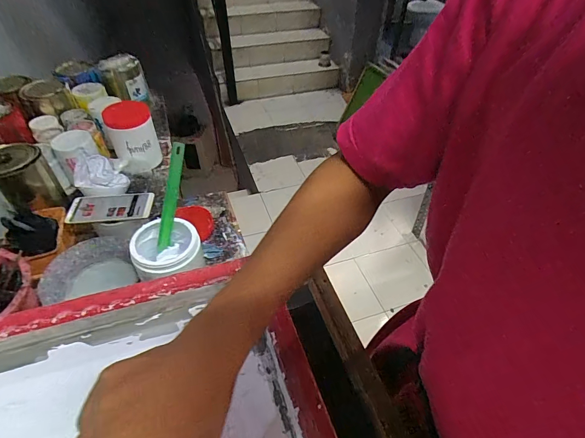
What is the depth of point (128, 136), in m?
0.777
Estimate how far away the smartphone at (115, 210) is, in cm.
69.8
